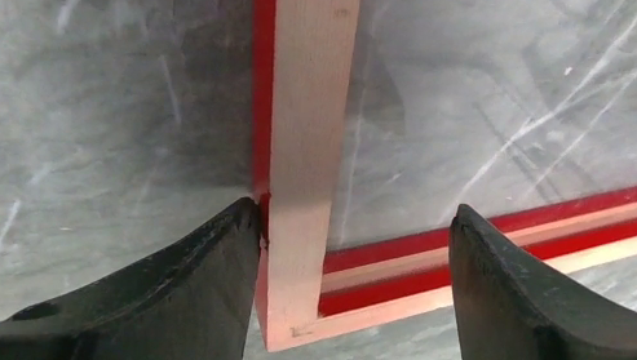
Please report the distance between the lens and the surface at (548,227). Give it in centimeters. approximately 22.0 centimeters
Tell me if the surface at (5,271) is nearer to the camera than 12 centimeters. no
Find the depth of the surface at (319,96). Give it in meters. approximately 0.118 meters
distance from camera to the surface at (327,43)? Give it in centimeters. approximately 11.0 centimeters
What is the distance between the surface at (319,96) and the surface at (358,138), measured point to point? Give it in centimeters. approximately 4.0 centimeters
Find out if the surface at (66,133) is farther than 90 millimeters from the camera yes
